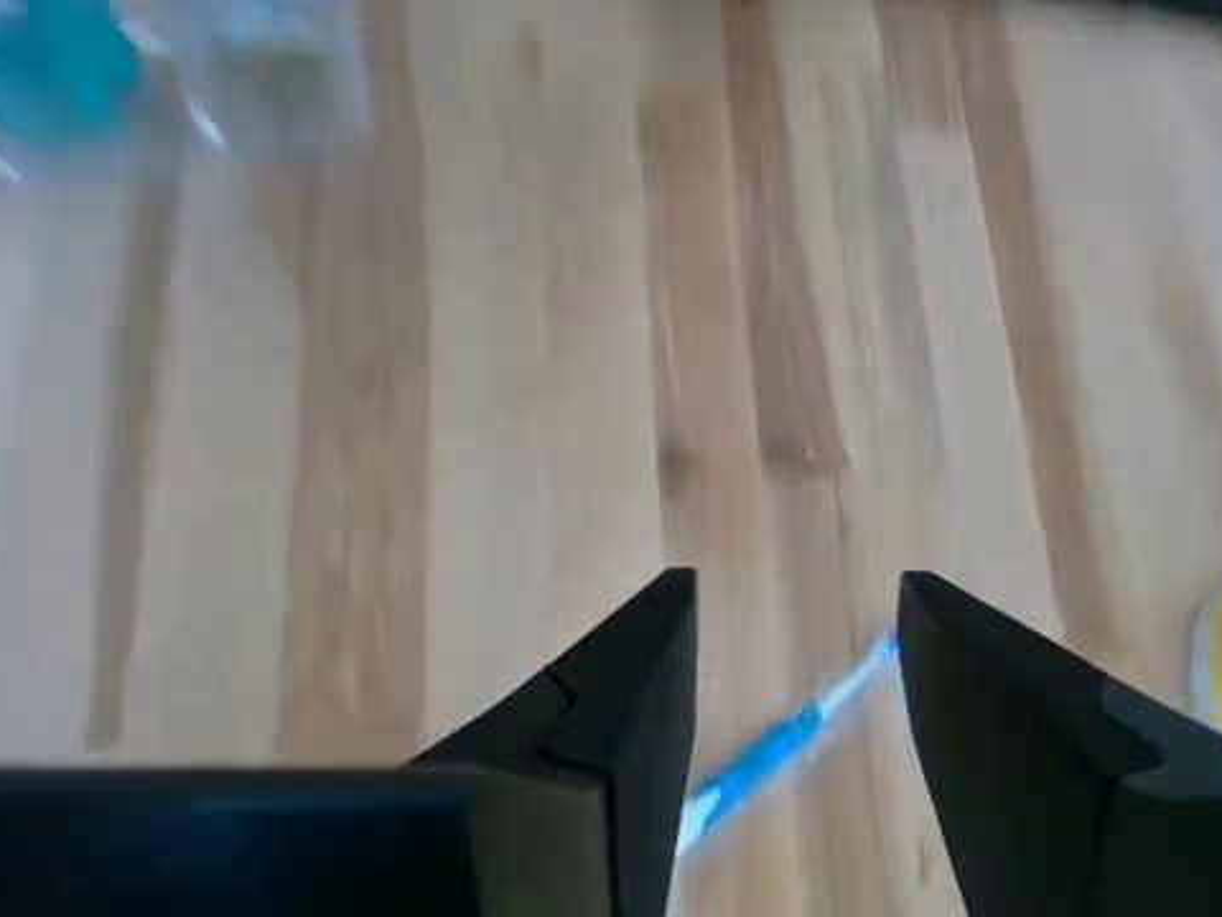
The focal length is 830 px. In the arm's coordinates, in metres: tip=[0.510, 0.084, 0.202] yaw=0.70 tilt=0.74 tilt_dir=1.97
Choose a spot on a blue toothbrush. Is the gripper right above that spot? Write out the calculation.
Blue toothbrush: pixel (782, 739)
Spot straight below the gripper: (596, 699)
Error right in the image ≈ 0.071 m
Error up in the image ≈ -0.014 m
Image right, in the arm's axes = (cos(yaw), sin(yaw)) = (cos(0.70), sin(0.70)) = (0.765, 0.644)
Image up, in the arm's axes = (-sin(yaw), cos(yaw)) = (-0.644, 0.765)
Move = error right × image right + error up × image up = 0.071 × (0.765, 0.644) + (-0.014) × (-0.644, 0.765) = (0.063, 0.035) m
Target = tip + move = (0.510, 0.084) + (0.063, 0.035) = (0.573, 0.119) m
Distance to move = √(0.063² + 0.035²) = 0.072 m
Lined up (within 0.02 m)? 0.072 ≥ 0.02, so no
